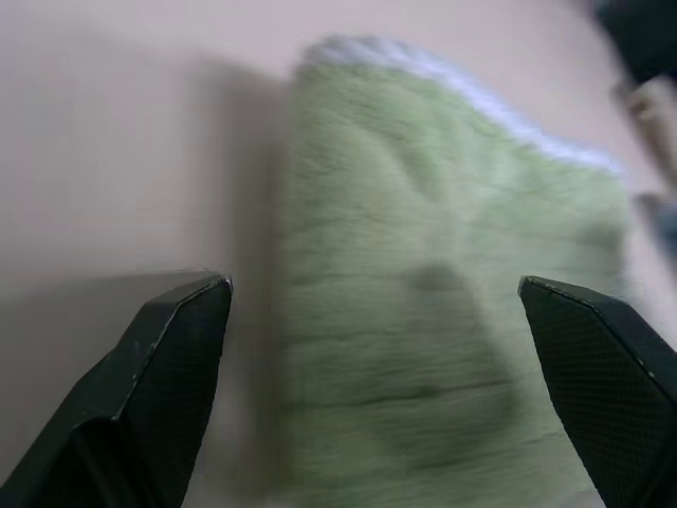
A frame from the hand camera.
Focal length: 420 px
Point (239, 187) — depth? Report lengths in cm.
10.9 centimetres
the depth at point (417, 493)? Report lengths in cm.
8.6 centimetres
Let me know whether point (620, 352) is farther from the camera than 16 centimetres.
no
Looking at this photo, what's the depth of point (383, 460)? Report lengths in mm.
85 millimetres
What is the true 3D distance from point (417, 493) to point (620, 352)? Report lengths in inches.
1.9 inches
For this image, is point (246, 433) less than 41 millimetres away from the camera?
no
